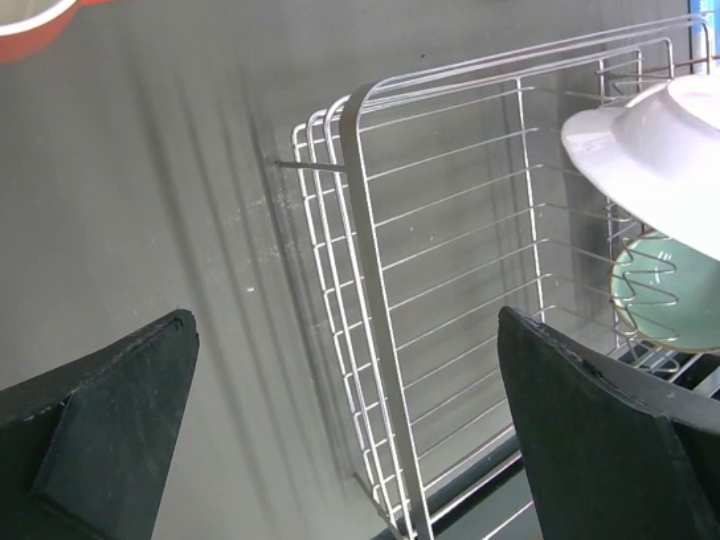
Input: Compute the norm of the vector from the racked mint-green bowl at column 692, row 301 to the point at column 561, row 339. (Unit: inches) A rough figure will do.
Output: Looks like 16 inches.
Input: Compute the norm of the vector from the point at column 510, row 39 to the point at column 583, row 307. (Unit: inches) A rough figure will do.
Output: Looks like 10 inches.
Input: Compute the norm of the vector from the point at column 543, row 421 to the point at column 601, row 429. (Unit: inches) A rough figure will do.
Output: Looks like 1 inch.
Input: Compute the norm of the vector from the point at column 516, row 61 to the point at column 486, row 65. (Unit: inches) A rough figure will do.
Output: Looks like 2 inches.
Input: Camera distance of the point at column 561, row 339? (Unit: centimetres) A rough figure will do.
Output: Estimated at 12 centimetres.
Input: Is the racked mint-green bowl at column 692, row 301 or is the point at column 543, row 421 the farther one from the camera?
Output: I'd go with the racked mint-green bowl at column 692, row 301.
